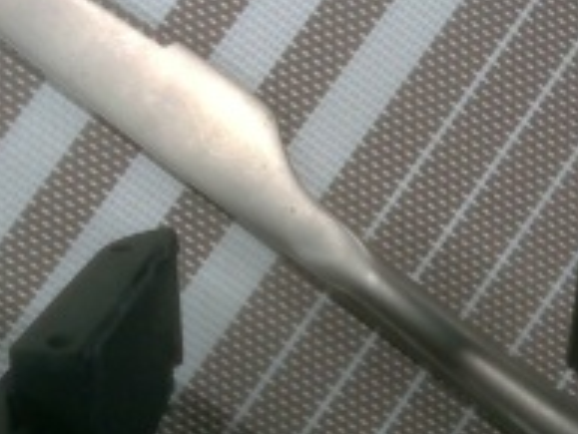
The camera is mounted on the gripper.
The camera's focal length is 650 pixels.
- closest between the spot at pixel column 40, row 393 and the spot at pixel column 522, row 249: the spot at pixel column 40, row 393
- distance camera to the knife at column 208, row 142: 5.1 in
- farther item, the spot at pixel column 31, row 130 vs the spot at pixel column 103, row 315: the spot at pixel column 31, row 130
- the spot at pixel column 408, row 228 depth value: 5.2 in
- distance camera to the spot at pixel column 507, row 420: 5.1 in
